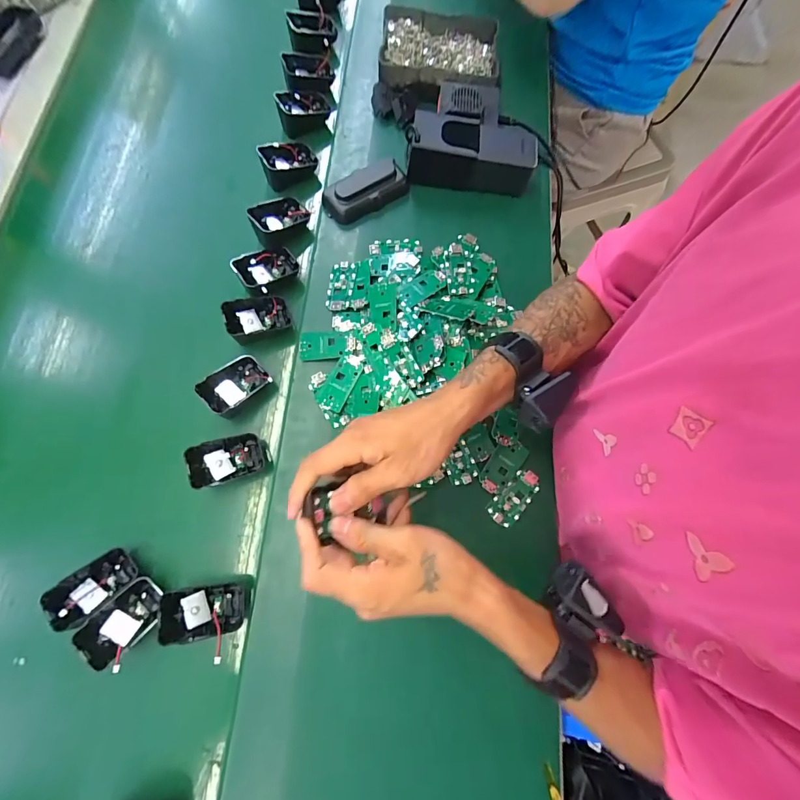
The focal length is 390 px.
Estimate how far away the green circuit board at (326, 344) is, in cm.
43.7
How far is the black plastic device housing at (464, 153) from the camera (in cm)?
49.3
